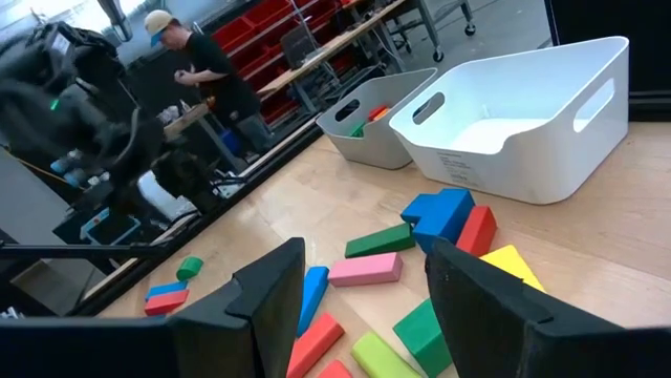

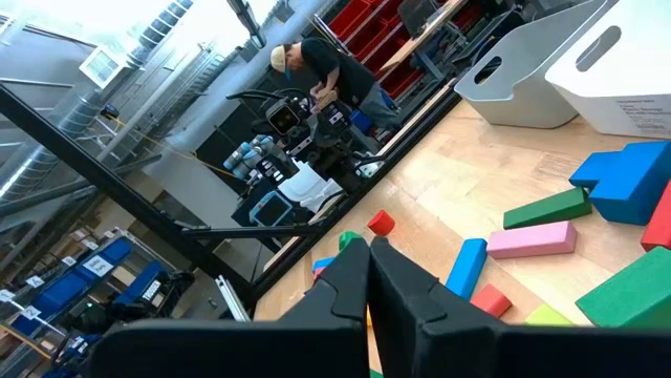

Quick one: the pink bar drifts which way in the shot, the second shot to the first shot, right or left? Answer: Left.
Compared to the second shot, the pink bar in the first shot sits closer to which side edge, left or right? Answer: Left.
